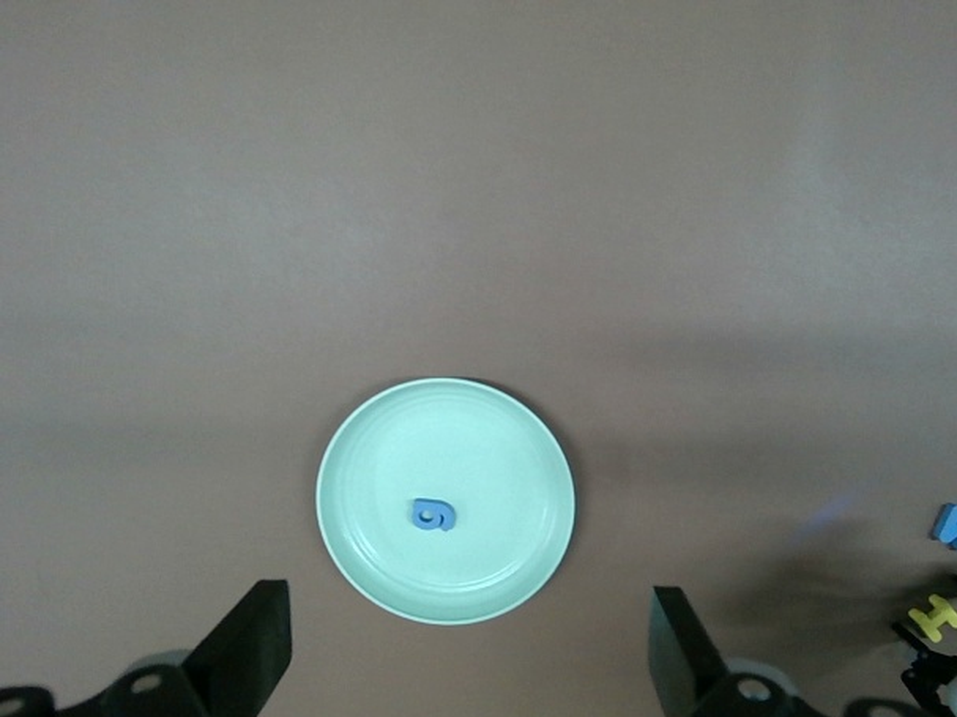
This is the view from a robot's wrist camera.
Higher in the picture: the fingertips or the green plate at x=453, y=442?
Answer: The green plate at x=453, y=442
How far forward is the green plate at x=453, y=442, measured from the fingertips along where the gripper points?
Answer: Approximately 31.9 centimeters
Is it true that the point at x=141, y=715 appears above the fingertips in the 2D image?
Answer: No
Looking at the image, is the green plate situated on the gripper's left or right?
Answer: Left
